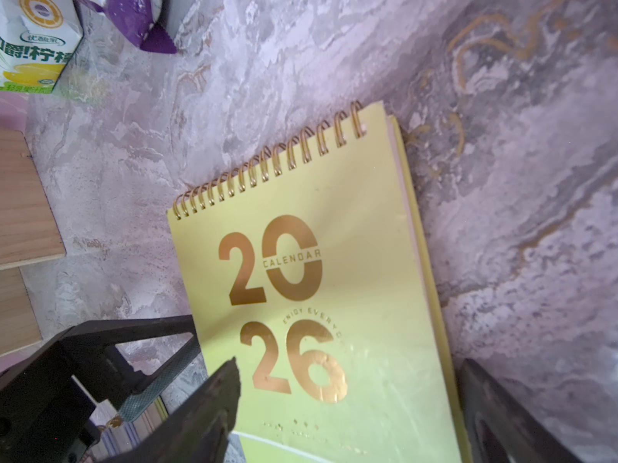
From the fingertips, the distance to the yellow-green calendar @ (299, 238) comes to 0.05 m.
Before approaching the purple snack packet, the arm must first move 0.12 m to the left and 0.12 m up.
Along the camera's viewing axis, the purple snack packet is 0.14 m out.
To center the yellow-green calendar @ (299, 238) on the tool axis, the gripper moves 0.02 m to the left and 0.03 m up.
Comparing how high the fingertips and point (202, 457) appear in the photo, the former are higher.
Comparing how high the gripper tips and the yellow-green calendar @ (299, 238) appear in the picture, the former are lower.
